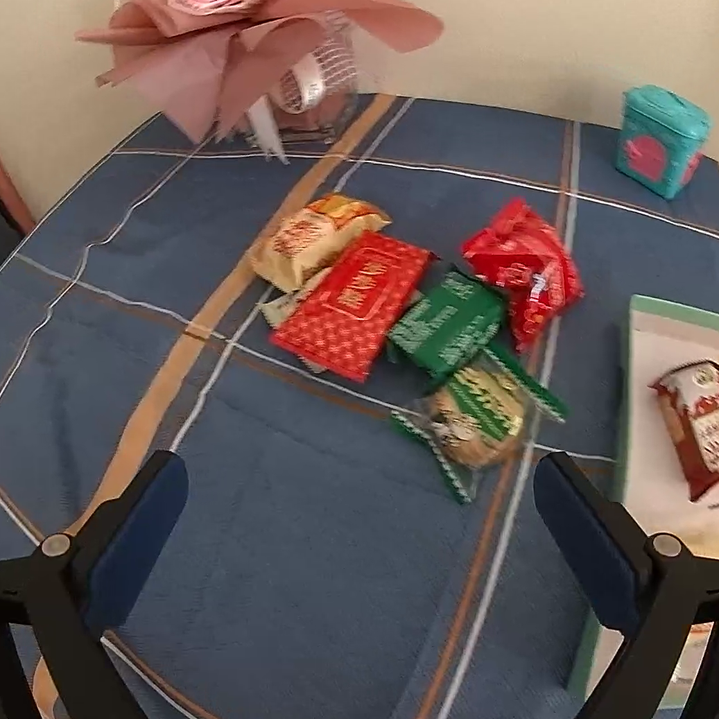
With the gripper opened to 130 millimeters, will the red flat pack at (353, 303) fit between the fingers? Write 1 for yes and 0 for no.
1
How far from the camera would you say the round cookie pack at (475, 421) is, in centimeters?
21.4 centimeters.
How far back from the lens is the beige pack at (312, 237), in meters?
About 0.290 meters from the camera.
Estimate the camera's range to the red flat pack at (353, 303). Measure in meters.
About 0.261 meters from the camera.
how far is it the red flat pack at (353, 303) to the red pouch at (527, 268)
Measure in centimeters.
Straight line: 10.8 centimeters.
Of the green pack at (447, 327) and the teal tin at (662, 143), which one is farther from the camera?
The teal tin lies farther out.
